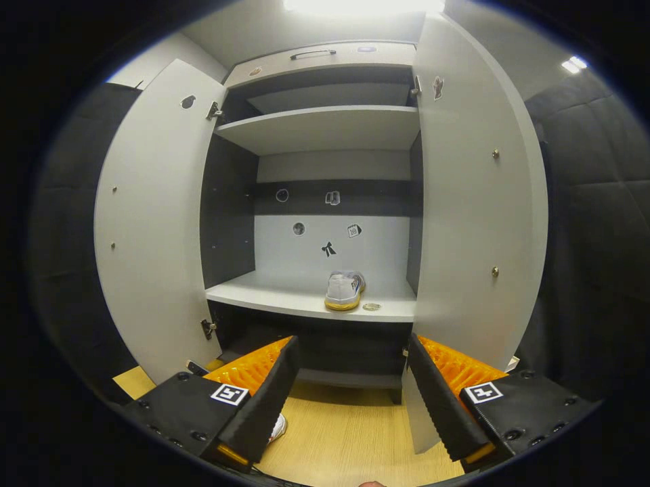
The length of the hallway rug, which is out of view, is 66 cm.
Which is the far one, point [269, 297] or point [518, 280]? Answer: point [269, 297]
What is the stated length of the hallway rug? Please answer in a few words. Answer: 66 cm
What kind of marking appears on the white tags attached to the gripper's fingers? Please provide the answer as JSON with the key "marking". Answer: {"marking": "black and white square fiducial-style pattern"}
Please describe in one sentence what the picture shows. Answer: A gripper with two orange and black fingers is positioned before an open cabinet with pale doors, in which a light-coloured item of footwear rests on a shelf.
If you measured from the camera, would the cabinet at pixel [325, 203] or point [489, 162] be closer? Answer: point [489, 162]
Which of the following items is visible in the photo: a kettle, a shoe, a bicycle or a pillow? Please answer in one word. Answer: Shoe
